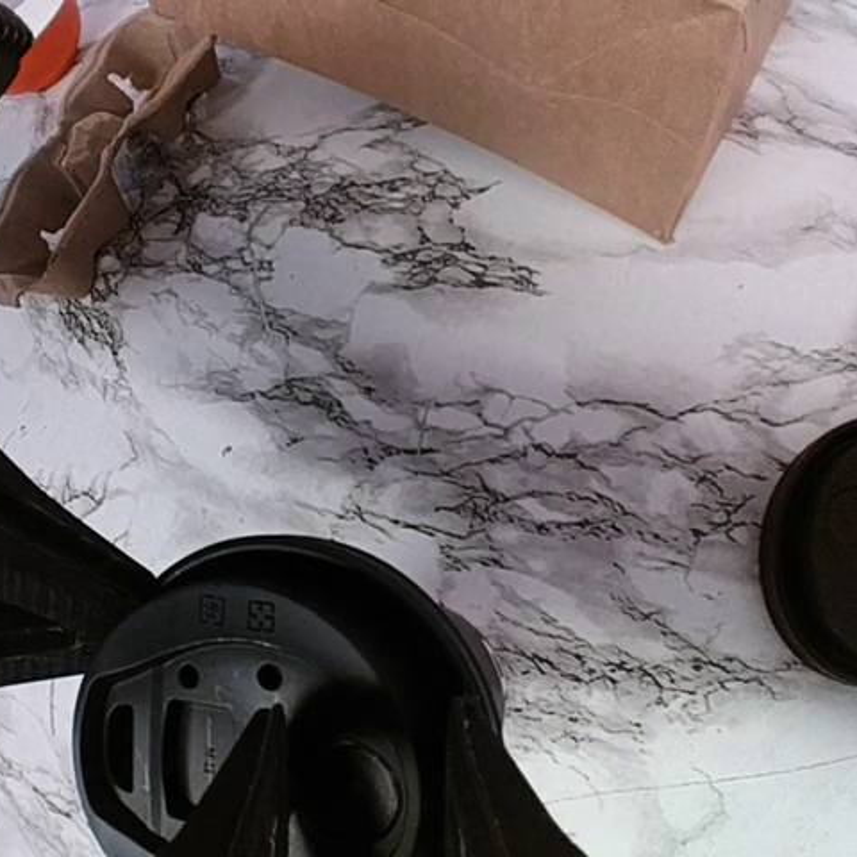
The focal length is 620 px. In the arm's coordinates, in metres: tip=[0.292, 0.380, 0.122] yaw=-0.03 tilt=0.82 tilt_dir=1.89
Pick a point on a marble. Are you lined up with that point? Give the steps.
Marble: pixel (361, 334)
Going straight down, the gripper lands at: (366, 735)
Error right in the picture ≈ -0.042 m
Error up in the picture ≈ 0.131 m
Picture right, in the arm's axes = (cos(yaw), sin(yaw)) = (cos(-0.03), sin(-0.03)) = (1.000, -0.030)
Picture up, in the arm's axes = (-sin(yaw), cos(yaw)) = (0.030, 1.000)
Move = error right × picture right + error up × picture up = -0.042 × (1.000, -0.030) + 0.131 × (0.030, 1.000) = (-0.038, 0.132) m
New position = tip + move = (0.292, 0.380) + (-0.038, 0.132) = (0.254, 0.512) m
Length of the move = √((-0.038)² + 0.132²) = 0.137 m
Lined up (within 0.02 m)? 0.137 ≥ 0.02, so no
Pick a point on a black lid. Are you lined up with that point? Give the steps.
Black lid: pixel (852, 545)
Going straight down, the gripper lands at: (366, 735)
Error right in the picture ≈ 0.124 m
Error up in the picture ≈ 0.027 m
Picture right, in the arm's axes = (cos(yaw), sin(yaw)) = (cos(-0.03), sin(-0.03)) = (1.000, -0.030)
Picture up, in the arm's axes = (-sin(yaw), cos(yaw)) = (0.030, 1.000)
Move = error right × picture right + error up × picture up = 0.124 × (1.000, -0.030) + 0.027 × (0.030, 1.000) = (0.125, 0.023) m
New position = tip + move = (0.292, 0.380) + (0.125, 0.023) = (0.417, 0.403) m
Length of the move = √(0.125² + 0.023²) = 0.127 m
Lined up (within 0.02 m)? 0.127 ≥ 0.02, so no
